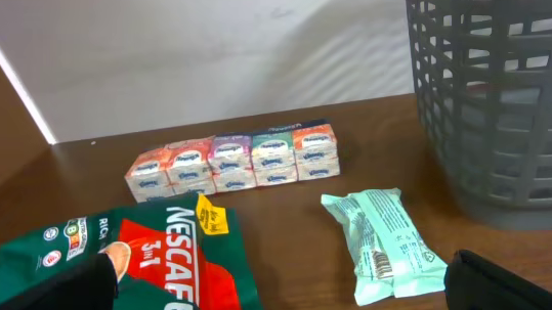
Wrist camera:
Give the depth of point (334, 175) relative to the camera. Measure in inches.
Its depth is about 16.6 inches.

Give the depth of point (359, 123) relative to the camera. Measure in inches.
Its depth is about 21.1 inches.

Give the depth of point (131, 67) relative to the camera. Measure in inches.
Its depth is about 24.2 inches.

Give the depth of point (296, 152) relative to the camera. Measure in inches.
Its depth is about 15.8 inches.

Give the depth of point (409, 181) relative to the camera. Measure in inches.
Its depth is about 15.2 inches.

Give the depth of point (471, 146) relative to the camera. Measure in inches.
Its depth is about 10.6 inches.

